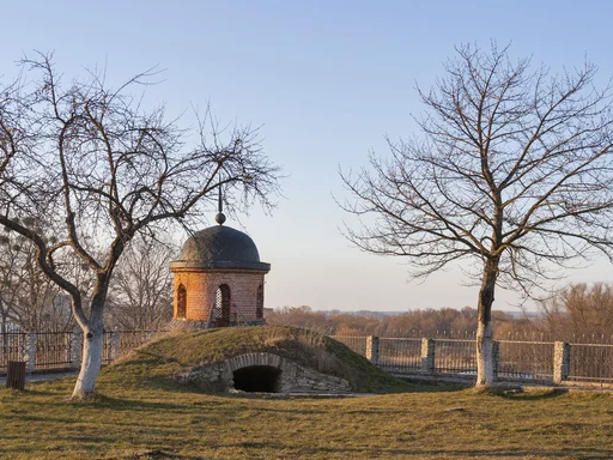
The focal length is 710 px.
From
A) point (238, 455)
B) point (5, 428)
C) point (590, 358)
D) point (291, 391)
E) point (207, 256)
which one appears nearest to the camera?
point (238, 455)

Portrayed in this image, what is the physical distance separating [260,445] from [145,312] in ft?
115

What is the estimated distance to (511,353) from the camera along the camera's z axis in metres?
27.8

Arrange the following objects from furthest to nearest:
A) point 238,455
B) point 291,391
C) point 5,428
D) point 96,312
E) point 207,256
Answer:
point 207,256
point 291,391
point 96,312
point 5,428
point 238,455

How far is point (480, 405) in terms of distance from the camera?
14013 millimetres

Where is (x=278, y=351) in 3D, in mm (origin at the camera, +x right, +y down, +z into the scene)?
(-758, 3267, 19065)

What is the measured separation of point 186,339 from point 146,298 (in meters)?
23.8

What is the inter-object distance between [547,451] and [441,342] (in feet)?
46.6

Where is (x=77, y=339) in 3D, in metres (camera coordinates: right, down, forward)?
(-7.11, 3.40, 21.84)

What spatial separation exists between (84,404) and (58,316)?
2588cm

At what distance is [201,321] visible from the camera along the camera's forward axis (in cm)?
2352

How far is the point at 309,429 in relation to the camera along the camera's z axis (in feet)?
38.2

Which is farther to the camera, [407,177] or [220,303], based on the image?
[220,303]

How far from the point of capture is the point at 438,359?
24.0 metres

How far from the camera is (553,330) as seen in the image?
157 feet

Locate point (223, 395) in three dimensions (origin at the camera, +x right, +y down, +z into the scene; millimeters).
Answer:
(-1965, 3914, 16704)

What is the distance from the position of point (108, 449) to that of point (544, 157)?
1093cm

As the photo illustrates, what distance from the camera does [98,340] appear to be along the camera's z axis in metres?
13.7

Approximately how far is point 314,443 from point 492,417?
3903mm

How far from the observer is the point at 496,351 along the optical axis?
72.4 ft

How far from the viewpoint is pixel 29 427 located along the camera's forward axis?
11.2 meters

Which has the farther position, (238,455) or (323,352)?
(323,352)

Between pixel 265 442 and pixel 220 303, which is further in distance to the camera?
pixel 220 303
